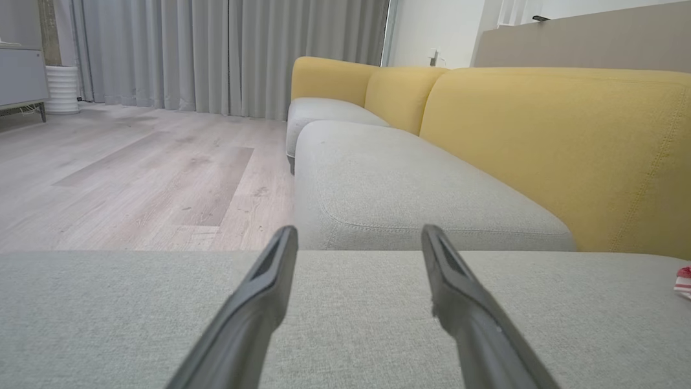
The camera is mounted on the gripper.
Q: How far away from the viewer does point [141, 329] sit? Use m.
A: 0.224
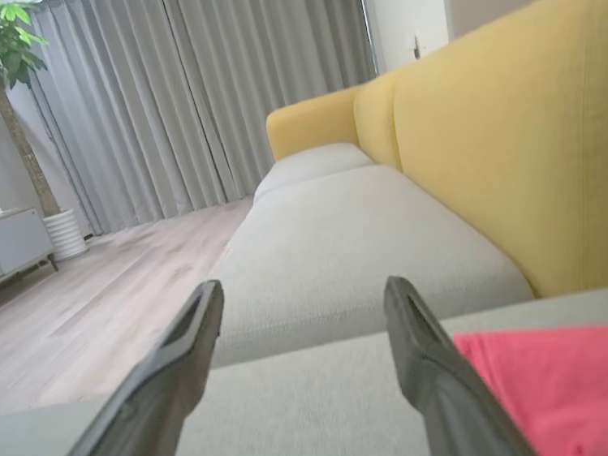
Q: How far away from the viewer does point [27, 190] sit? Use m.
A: 3.166
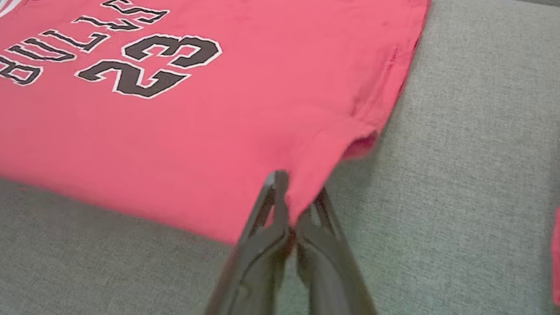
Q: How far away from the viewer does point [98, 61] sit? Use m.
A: 0.280
